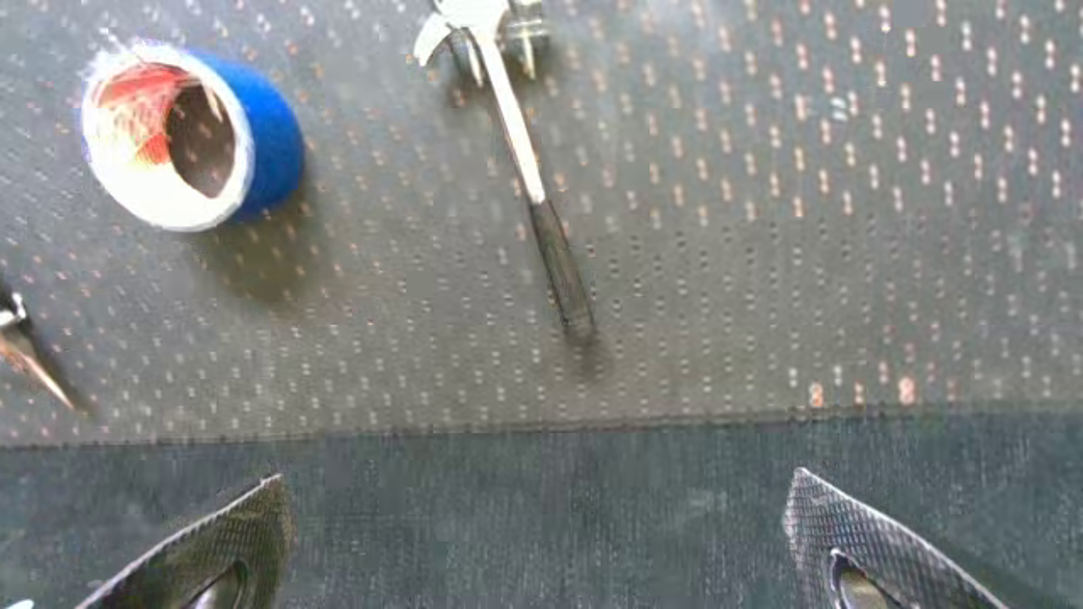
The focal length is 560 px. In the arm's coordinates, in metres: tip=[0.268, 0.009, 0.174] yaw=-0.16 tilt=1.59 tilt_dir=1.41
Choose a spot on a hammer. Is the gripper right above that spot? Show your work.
Hammer: pixel (527, 153)
Going straight down, the gripper lands: below the image
Error right in the image ≈ -0.010 m
Error up in the image ≈ 0.231 m
Image right, in the arm's axes = (cos(yaw), sin(yaw)) = (cos(-0.16), sin(-0.16)) = (0.987, -0.159)
Image up, in the arm's axes = (-sin(yaw), cos(yaw)) = (0.159, 0.987)
Move = error right × image right + error up × image up = -0.010 × (0.987, -0.159) + 0.231 × (0.159, 0.987) = (0.027, 0.230) m
Goal = tip + move = (0.268, 0.009) + (0.027, 0.230) = (0.295, 0.239) m
Length of the move = √(0.027² + 0.230²) = 0.232 m
Lined up (within 0.02 m)? 0.232 ≥ 0.02, so no
